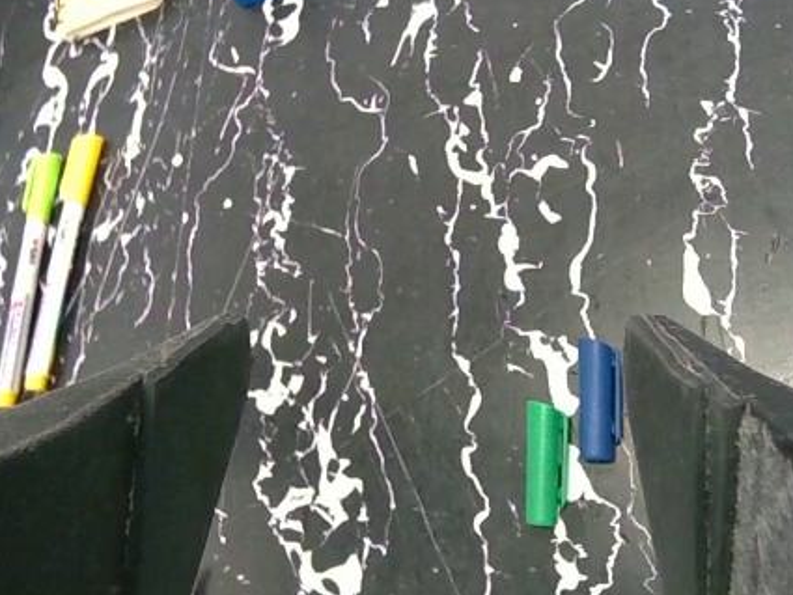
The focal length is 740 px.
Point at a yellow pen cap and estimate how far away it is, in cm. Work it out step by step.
Position in the image: (86, 146)
Opposite edges: (72, 201), (89, 135)
Size in pixels = sqrt((89 - 72)^2 + (201 - 135)^2) = 68 px
Physical size: about 3.9 cm
Depth = focal length * physical size / size in pixels = 740 * 3.9 / 68 = 42.4 cm
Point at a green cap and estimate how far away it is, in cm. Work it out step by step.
Position in the image: (40, 191)
Opposite edges: (34, 216), (50, 153)
Size in pixels = sqrt((50 - 34)^2 + (216 - 153)^2) = 65 px
Physical size: about 3.8 cm
Depth = focal length * physical size / size in pixels = 740 * 3.8 / 65 = 43.3 cm
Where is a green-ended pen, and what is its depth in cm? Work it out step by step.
Position in the image: (545, 485)
Opposite edges: (546, 525), (549, 405)
Size in pixels = sqrt((549 - 546)^2 + (525 - 405)^2) = 120 px
Physical size: about 3.9 cm
Depth = focal length * physical size / size in pixels = 740 * 3.9 / 120 = 24.1 cm
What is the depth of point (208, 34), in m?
0.408
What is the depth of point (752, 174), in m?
0.266
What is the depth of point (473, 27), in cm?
33.8
